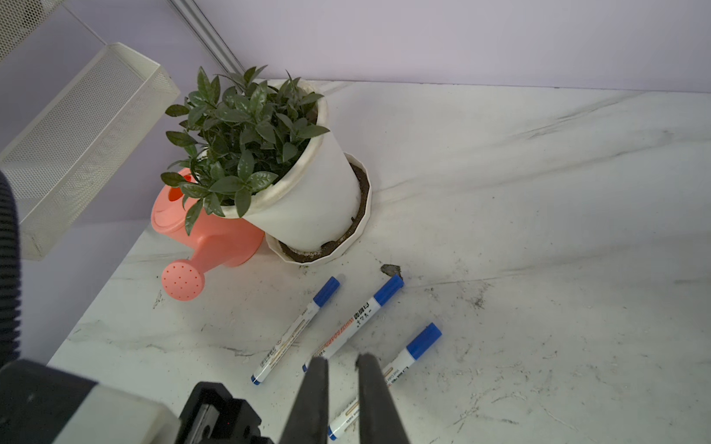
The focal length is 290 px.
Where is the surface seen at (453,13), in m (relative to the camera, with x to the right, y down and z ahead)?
(0.114, -0.229, 0.338)

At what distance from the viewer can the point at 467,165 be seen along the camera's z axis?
353 mm

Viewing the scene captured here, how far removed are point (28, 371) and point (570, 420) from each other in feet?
1.007

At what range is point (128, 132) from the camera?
1.406ft

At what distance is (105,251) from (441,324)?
2.154ft

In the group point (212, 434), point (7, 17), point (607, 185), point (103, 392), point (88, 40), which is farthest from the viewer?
point (88, 40)

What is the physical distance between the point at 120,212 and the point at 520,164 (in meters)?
0.710

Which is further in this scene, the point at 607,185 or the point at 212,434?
the point at 607,185

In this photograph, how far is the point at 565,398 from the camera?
0.781 feet

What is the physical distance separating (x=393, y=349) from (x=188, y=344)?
29.2cm

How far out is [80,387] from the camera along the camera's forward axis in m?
0.073

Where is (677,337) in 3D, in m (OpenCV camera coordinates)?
(0.233, 0.078, 0.229)

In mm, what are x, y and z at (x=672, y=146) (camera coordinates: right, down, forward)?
(289, -66, 280)

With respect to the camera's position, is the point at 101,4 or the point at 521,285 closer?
the point at 521,285

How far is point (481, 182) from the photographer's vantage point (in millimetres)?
337

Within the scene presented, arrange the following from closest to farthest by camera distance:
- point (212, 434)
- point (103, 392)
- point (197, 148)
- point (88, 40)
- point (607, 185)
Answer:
point (103, 392) → point (212, 434) → point (197, 148) → point (607, 185) → point (88, 40)

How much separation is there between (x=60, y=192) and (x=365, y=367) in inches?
20.12

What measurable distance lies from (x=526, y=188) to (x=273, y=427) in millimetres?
353

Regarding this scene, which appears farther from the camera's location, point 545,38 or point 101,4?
point 101,4

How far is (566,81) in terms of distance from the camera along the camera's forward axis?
1.127 ft

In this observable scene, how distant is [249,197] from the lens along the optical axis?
238 mm

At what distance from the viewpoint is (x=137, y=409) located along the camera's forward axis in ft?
0.245

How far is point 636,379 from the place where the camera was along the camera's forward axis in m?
0.229
